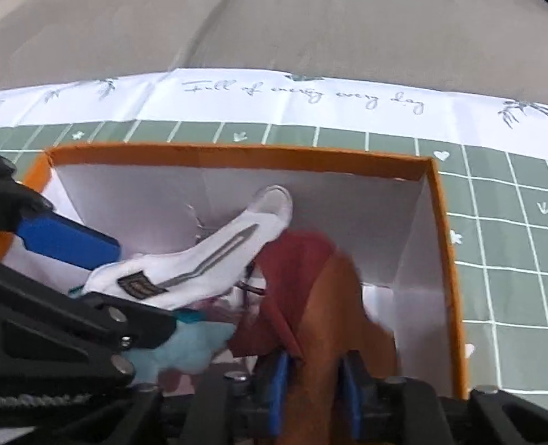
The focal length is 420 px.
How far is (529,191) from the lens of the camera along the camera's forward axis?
0.32 meters

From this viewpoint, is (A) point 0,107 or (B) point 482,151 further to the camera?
(A) point 0,107

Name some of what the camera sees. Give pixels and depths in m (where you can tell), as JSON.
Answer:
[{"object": "brown cloth", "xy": [323, 308], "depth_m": 0.122}, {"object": "pale blue plush", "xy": [188, 348]}]

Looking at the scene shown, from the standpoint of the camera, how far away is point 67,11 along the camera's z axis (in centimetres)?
72.4

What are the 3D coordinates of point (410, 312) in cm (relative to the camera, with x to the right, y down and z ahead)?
(6.8, 4.5, 20.2)

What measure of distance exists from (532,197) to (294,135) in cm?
21.9

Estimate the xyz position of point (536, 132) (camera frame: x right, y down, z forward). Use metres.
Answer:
(0.273, -0.101, 0.379)

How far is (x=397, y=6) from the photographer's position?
57.3cm

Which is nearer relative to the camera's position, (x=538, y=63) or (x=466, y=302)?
(x=466, y=302)

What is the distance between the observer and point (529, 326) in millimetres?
239

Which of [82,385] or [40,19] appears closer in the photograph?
[82,385]

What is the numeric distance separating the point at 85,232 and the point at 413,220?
0.16 metres

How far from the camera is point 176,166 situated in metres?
0.21

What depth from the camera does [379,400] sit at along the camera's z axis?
3.38 inches

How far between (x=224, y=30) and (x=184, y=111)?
21.6 centimetres

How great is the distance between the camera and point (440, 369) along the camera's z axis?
140mm

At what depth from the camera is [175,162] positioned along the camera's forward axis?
20.7cm

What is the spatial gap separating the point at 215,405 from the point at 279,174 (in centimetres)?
14.1
